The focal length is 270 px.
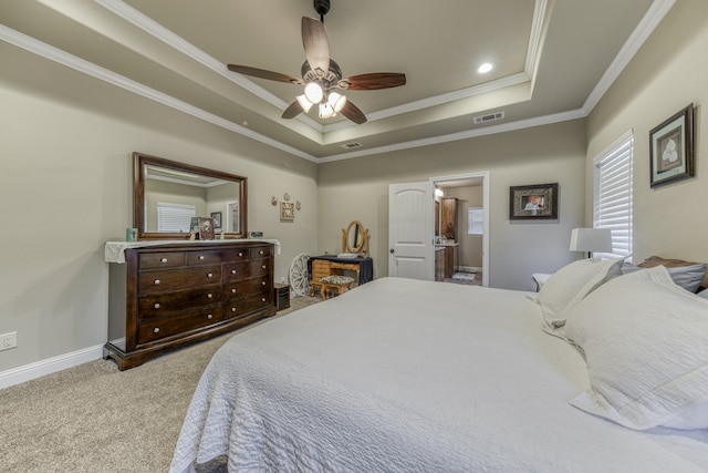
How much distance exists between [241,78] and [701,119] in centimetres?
382

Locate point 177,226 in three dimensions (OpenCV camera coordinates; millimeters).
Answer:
(-2047, -116, 3109)

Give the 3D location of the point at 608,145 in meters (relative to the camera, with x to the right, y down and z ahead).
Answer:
(2.51, -0.89, 2.64)

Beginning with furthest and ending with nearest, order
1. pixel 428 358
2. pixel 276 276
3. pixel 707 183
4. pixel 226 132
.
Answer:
pixel 276 276
pixel 226 132
pixel 707 183
pixel 428 358

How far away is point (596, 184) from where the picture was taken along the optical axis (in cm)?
301

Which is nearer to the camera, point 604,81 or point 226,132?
point 604,81

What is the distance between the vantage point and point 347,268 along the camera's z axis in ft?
14.7

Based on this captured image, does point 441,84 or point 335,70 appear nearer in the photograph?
point 335,70

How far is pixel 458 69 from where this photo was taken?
9.88 feet

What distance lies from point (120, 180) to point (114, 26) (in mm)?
1311

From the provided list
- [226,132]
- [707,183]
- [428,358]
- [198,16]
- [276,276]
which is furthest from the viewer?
[276,276]

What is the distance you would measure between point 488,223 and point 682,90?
2387 millimetres

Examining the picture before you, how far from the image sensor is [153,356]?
2479 mm

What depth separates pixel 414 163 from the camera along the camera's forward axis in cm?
448

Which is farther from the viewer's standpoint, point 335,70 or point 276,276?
point 276,276

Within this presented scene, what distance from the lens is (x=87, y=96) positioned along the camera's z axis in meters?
2.48

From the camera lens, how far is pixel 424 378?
938 mm

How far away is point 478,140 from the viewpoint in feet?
13.0

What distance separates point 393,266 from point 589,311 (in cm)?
345

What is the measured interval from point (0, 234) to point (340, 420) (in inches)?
118

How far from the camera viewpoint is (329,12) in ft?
7.35

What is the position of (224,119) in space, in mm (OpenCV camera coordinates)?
(-1738, -1568, 3582)

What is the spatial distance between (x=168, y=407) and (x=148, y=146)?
8.40ft
